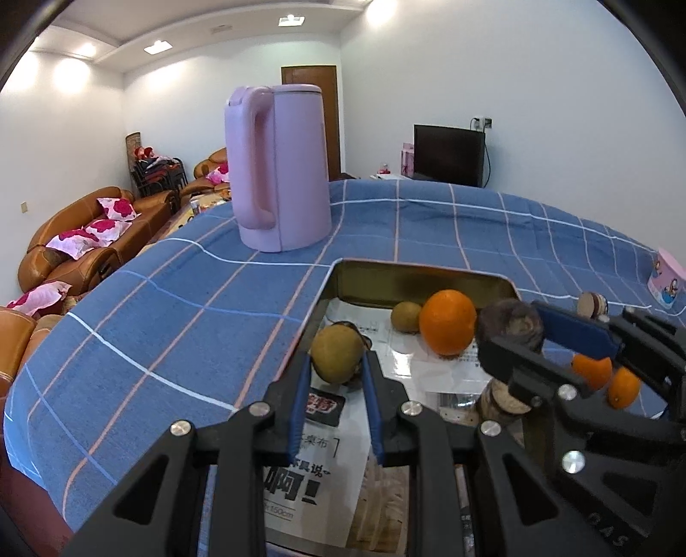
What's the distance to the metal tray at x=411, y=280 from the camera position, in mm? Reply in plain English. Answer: The metal tray at x=411, y=280 is at a depth of 207 millimeters.
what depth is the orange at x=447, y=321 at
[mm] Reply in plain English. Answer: The z-distance from the camera to the orange at x=447, y=321 is 162 millimeters.
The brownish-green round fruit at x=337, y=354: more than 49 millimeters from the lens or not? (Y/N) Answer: Y.
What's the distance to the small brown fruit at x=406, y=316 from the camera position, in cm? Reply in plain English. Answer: Measured from the camera, the small brown fruit at x=406, y=316 is 19.0 centimeters away.
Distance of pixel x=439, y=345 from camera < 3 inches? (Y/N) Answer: N.
